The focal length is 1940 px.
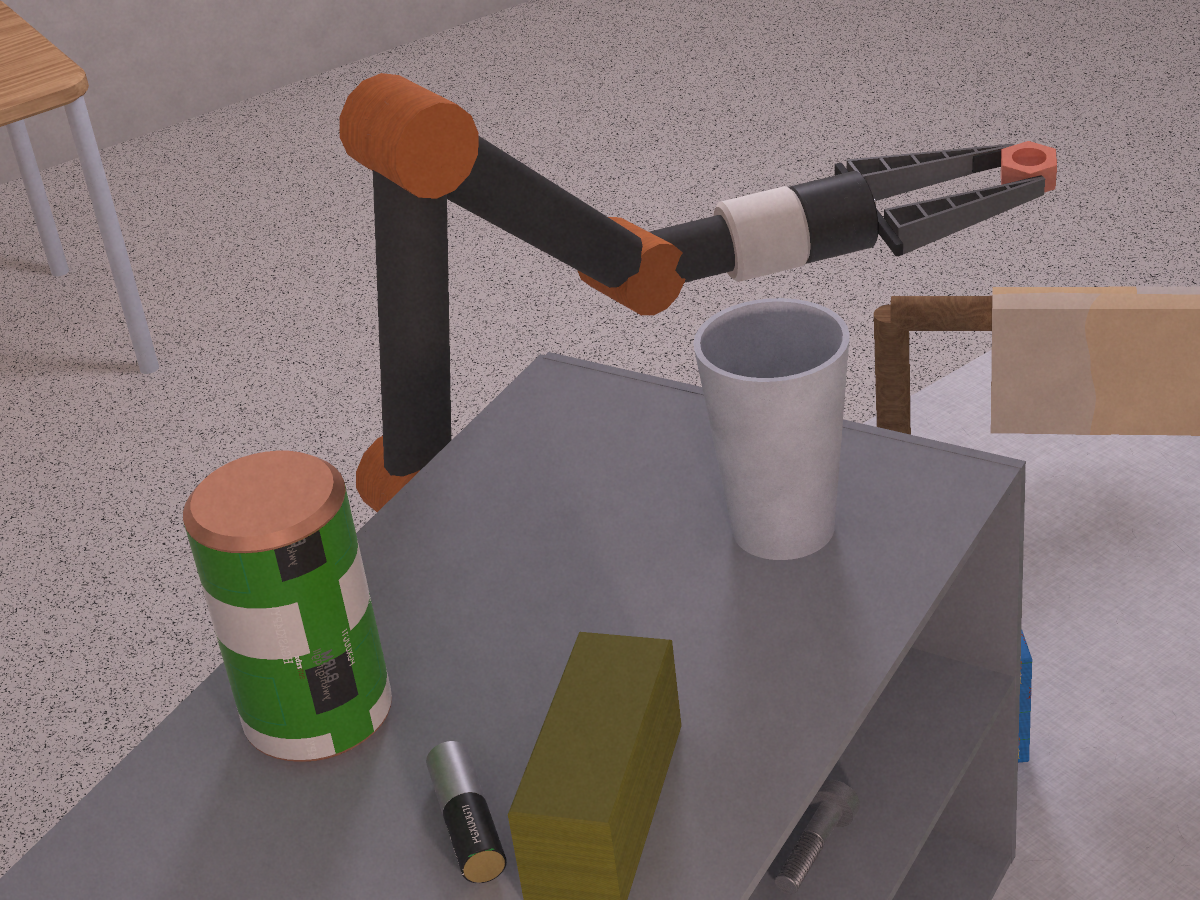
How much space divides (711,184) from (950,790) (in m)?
2.230

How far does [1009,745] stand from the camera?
41.42 inches

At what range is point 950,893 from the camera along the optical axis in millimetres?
1082

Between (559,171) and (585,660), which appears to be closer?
(585,660)

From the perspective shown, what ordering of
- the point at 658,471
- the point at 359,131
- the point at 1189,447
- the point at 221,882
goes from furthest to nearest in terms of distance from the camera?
the point at 1189,447, the point at 359,131, the point at 658,471, the point at 221,882

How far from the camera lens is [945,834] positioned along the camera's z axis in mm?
1118

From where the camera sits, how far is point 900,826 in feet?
3.100

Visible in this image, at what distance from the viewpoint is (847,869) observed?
0.926 meters

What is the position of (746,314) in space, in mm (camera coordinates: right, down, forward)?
(67, -62, 891)

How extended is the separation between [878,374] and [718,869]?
51.2 cm

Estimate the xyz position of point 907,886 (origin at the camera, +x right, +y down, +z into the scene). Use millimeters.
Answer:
(173, 245, 1090)

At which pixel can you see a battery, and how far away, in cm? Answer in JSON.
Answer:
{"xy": [466, 812], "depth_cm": 76.8}

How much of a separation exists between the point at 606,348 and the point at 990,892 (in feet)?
5.642

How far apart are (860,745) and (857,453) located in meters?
0.152

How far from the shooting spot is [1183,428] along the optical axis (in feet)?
3.870

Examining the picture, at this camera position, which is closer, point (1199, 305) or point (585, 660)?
point (585, 660)

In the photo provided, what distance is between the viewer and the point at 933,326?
46.21 inches

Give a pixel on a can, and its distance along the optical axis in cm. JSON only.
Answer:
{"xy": [289, 604], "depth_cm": 77.4}

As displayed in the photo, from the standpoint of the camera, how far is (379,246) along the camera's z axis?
3.530ft
